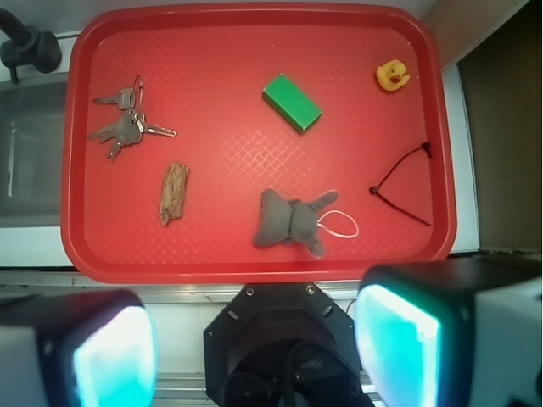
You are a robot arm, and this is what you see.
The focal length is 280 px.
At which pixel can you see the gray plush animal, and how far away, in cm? (x=291, y=220), 26.9 centimetres
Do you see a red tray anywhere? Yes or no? yes
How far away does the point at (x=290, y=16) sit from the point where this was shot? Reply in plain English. Close to 31.0 centimetres.
